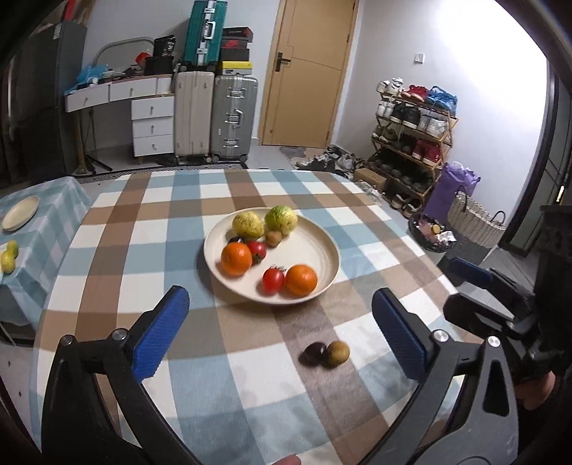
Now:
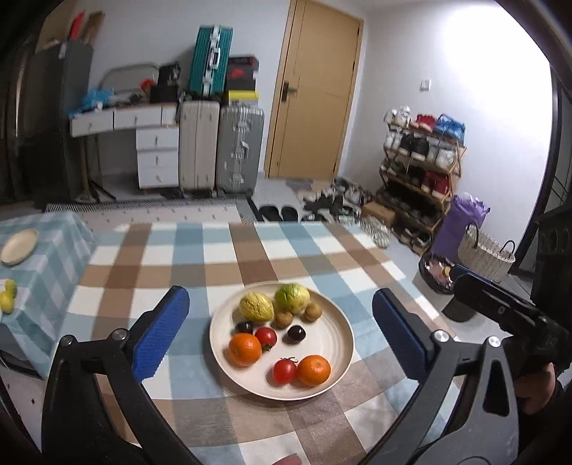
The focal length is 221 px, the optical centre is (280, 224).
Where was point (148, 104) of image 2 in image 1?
[143, 76]
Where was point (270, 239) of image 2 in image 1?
[262, 181]
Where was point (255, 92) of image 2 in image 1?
[248, 62]
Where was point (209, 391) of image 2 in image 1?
[202, 302]
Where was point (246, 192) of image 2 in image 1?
[240, 157]
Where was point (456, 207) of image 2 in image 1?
[447, 174]
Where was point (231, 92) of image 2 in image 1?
[225, 62]
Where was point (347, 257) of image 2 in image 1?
[335, 198]
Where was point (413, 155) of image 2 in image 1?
[404, 123]
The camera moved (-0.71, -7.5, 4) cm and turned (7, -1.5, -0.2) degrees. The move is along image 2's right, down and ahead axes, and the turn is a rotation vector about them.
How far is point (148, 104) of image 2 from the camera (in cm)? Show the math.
Match in image 1: (143, 76)
Lens distortion: too large to triangulate
Depth by eye ≈ 124.8 cm
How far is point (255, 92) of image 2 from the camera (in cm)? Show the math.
Match in image 1: (248, 62)
Lens distortion: too large to triangulate
Depth by eye ≈ 155.9 cm
